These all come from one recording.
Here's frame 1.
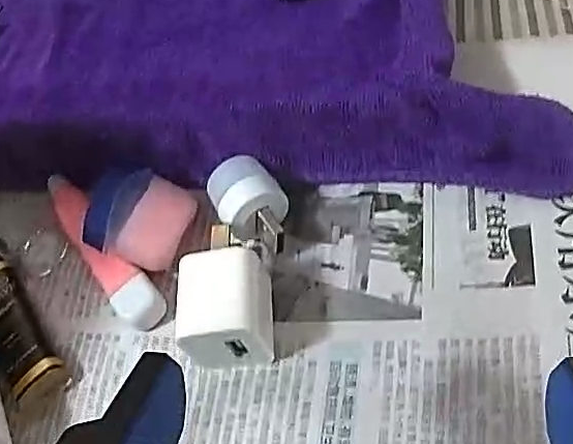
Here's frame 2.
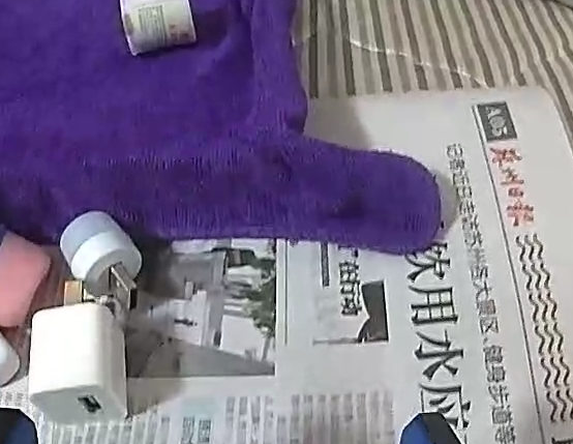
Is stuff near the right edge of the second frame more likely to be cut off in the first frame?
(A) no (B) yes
(B)
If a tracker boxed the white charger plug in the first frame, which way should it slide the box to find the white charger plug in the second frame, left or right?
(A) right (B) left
(B)
